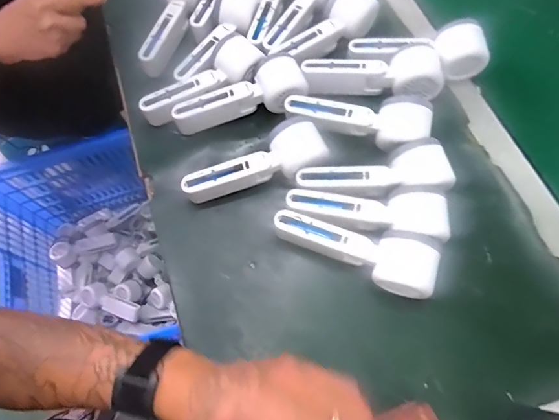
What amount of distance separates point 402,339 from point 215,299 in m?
0.196

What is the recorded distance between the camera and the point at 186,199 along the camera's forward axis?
443mm

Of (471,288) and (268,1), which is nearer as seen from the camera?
(471,288)

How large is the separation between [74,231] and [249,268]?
83.0 centimetres

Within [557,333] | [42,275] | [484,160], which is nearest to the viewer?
[557,333]

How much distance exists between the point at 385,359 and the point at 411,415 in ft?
0.185

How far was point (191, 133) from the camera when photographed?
479 millimetres

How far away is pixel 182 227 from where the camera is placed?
1.442 ft

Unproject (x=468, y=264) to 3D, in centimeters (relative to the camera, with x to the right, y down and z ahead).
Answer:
(20.4, 5.9, 43.4)

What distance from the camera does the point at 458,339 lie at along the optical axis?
412 millimetres

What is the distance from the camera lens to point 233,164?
0.423 metres

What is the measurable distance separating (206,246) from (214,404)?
187 millimetres

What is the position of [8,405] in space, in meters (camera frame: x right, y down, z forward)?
(-0.222, 0.160, 0.308)

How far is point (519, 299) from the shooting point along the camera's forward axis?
1.353ft

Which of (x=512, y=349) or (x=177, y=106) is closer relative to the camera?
(x=512, y=349)

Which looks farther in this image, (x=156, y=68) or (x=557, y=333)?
(x=156, y=68)

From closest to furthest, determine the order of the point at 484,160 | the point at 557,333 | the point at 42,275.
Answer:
the point at 557,333 < the point at 484,160 < the point at 42,275

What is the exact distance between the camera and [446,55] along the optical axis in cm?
47.6

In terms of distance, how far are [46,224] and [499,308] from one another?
105.2cm

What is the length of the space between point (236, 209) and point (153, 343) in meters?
0.178

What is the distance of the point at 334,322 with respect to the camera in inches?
16.21

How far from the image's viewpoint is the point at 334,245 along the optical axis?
1.308ft

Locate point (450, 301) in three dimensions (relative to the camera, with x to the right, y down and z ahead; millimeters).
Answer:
(181, 97, 425)
